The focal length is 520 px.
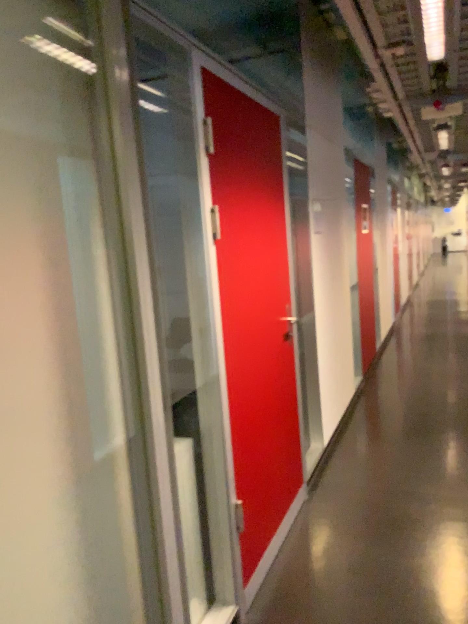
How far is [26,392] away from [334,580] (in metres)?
1.78

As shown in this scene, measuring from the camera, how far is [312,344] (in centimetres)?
326

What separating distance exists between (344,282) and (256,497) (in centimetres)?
232

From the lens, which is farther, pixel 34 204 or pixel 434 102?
pixel 434 102

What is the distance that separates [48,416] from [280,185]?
1.91 metres

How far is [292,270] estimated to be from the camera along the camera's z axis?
3.08m

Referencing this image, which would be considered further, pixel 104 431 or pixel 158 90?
pixel 158 90

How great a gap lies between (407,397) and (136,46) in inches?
148

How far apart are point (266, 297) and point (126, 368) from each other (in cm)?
125

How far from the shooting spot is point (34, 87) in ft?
3.48

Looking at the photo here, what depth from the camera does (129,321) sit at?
3.97 feet

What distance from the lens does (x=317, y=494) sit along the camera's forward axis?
9.63 ft

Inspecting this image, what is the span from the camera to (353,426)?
390 centimetres

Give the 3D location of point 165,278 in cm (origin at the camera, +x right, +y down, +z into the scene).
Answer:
(-25, -10, 190)

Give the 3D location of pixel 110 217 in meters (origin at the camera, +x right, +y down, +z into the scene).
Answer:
(-0.28, -0.20, 1.18)

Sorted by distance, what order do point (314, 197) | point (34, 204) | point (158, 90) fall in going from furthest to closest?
point (314, 197)
point (158, 90)
point (34, 204)

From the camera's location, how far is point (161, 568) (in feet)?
4.30

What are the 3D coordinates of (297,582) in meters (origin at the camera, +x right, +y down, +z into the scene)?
(0.28, 1.20, 2.23)

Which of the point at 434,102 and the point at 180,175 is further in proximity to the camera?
the point at 434,102

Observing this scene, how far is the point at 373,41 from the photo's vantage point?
229cm

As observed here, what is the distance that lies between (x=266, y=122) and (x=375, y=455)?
222cm

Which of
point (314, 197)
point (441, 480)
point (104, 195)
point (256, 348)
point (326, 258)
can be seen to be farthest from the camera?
point (326, 258)

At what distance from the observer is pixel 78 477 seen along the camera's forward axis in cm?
117
